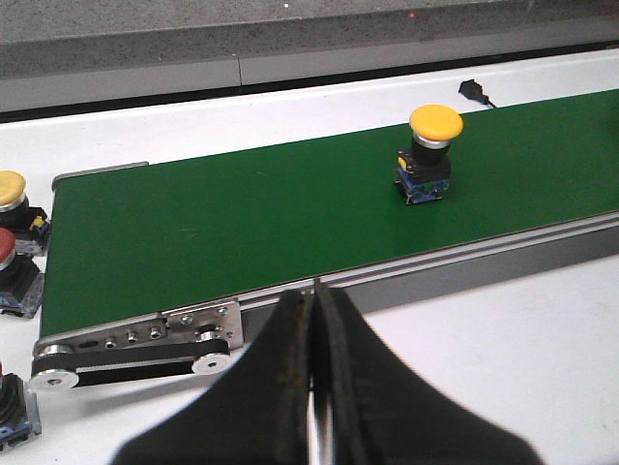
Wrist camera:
measured depth of pixel (300, 403):
74 mm
larger camera distance pixel (207, 95) or pixel (422, 148):
pixel (207, 95)
foreground pick, pixel (19, 74) vs pixel (474, 337):
pixel (474, 337)
pixel (92, 38) depth from viewpoint:
508 mm
pixel (13, 183) distance from viewpoint:
389 mm
